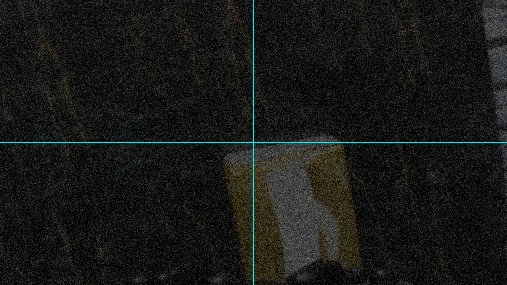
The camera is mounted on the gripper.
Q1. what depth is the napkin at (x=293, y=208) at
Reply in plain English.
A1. Relative to the camera, the napkin at (x=293, y=208) sits at a depth of 28.3 centimetres.

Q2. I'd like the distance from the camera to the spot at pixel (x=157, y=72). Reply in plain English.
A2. The distance between the lens and the spot at pixel (x=157, y=72) is 35.7 centimetres.

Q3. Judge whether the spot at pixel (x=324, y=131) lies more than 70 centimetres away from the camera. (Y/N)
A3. N

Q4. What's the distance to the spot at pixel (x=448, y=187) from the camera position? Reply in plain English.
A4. The spot at pixel (x=448, y=187) appears at a camera distance of 39.6 centimetres.

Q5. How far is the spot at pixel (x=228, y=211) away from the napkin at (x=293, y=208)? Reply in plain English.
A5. The distance of the spot at pixel (x=228, y=211) from the napkin at (x=293, y=208) is about 10.5 centimetres.

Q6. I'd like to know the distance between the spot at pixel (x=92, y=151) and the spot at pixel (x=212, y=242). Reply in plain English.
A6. The actual distance between the spot at pixel (x=92, y=151) and the spot at pixel (x=212, y=242) is close to 12.5 centimetres.

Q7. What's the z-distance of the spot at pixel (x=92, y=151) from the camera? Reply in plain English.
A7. The distance from the camera to the spot at pixel (x=92, y=151) comes out to 35.8 centimetres.

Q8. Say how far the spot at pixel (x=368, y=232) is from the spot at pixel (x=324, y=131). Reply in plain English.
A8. Going straight from the spot at pixel (x=368, y=232) to the spot at pixel (x=324, y=131) covers 10.1 centimetres.

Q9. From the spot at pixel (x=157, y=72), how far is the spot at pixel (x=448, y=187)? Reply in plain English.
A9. distance from the spot at pixel (x=157, y=72) to the spot at pixel (x=448, y=187) is roughly 27.8 centimetres

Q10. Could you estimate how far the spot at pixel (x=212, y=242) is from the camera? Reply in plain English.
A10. Measured from the camera, the spot at pixel (x=212, y=242) is 37.7 centimetres away.

